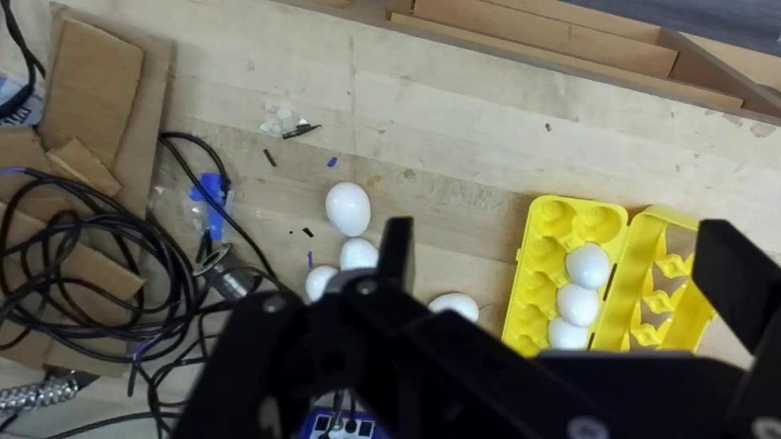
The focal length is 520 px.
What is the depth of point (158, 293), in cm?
63.5
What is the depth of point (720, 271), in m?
0.145
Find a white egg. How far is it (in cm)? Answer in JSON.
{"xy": [345, 199], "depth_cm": 53.6}
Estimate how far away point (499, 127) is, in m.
0.529
